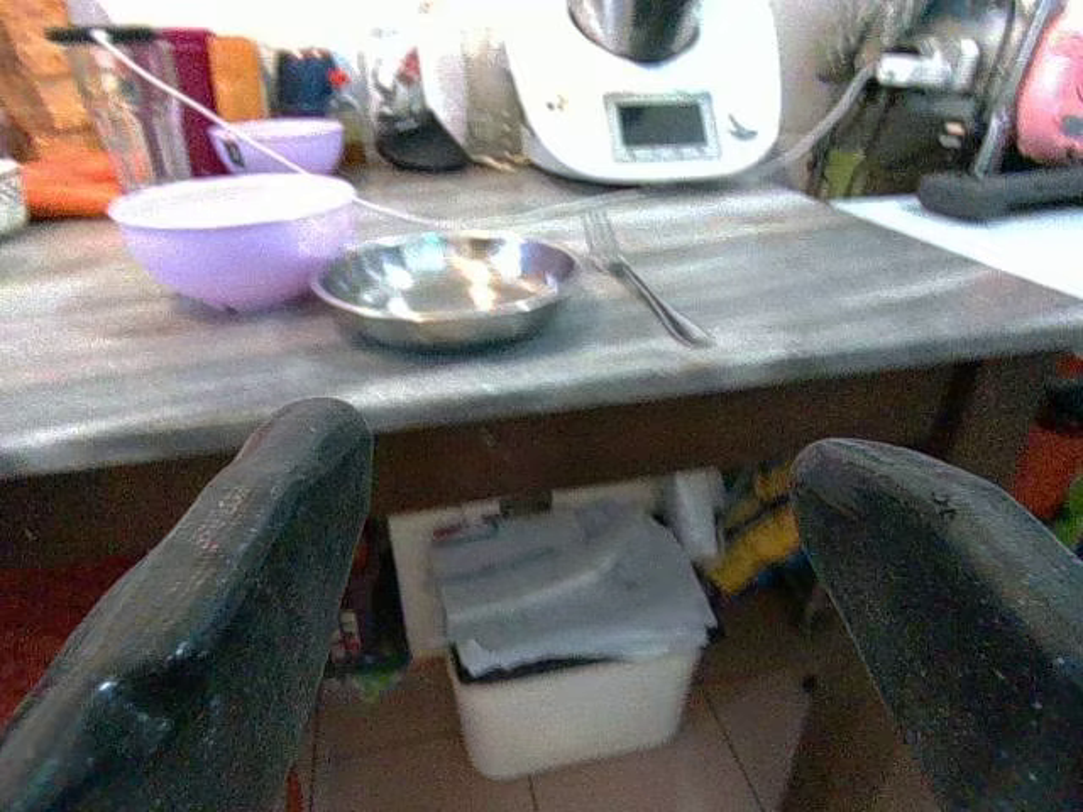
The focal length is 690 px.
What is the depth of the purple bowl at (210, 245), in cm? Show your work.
True size ≈ 12.6 cm
Opposite edges: (130, 251), (354, 236)
Apparent size = √((354 - 130)² + (251 - 236)²) = 225 px
Depth = focal length × true size / apparent size = 690 × 12.6 / 225 = 38.6 cm
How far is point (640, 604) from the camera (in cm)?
83.3
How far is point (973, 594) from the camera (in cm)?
6.6
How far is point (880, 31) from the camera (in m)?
0.827
